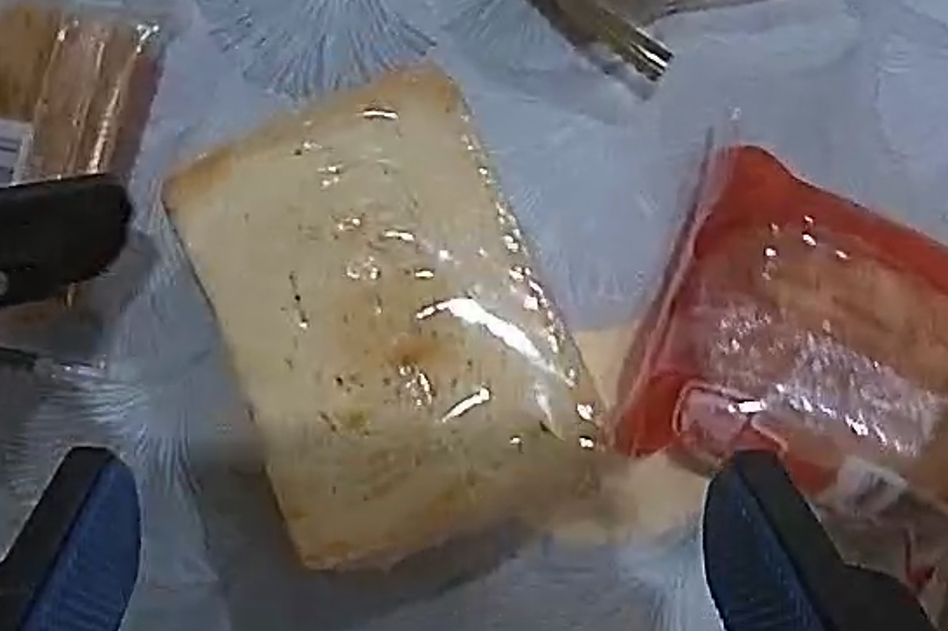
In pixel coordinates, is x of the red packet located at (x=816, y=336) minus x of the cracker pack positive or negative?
positive
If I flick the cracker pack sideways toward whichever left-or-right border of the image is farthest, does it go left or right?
right
